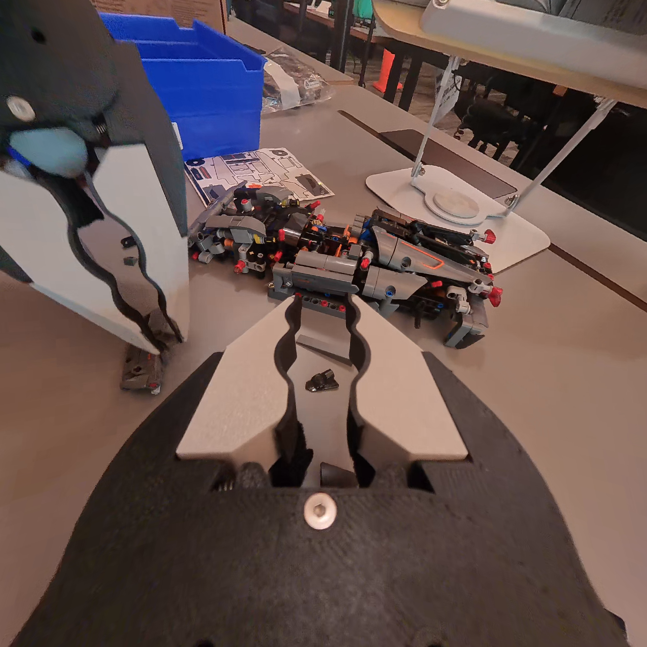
Query: Give me the depth of pixel 210,217. Measure in inches. Format: JSON
Result: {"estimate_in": 9.4}
Query: Estimate depth: pixel 3,530. Measure in inches. Format: JSON
Result: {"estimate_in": 5.2}
Query: Could you estimate how far pixel 410,435 is from the camera (inches)? Format: JSON
Result: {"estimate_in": 2.6}
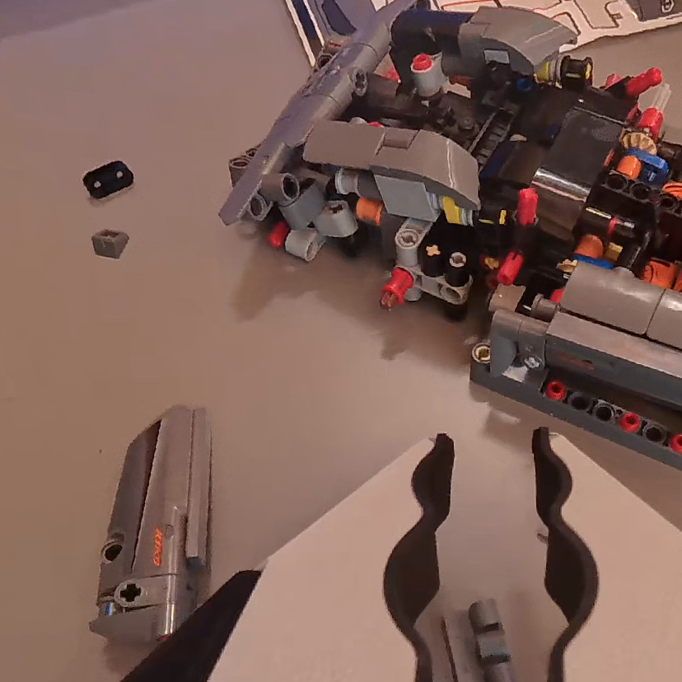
Query: Give me the depth of pixel 520,5. Measure in inches. Format: JSON
Result: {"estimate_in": 11.8}
Query: Estimate depth: pixel 67,364. Measure in inches. Format: JSON
Result: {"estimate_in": 9.2}
Query: Could you estimate how far pixel 526,296 is from the camera (inches)? Format: JSON
Result: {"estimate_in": 8.0}
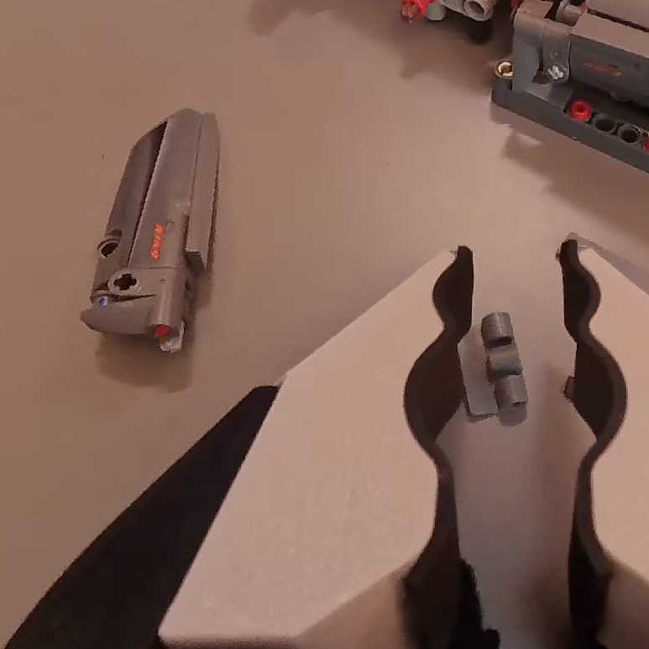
Query: Give me the depth of pixel 113,262. Measure in inches. Format: JSON
Result: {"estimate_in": 7.4}
Query: Estimate depth: pixel 277,207. Measure in inches. Format: JSON
Result: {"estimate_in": 7.8}
Query: Could you estimate how far pixel 112,447 is from the camera (inches)? Format: JSON
Result: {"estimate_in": 7.2}
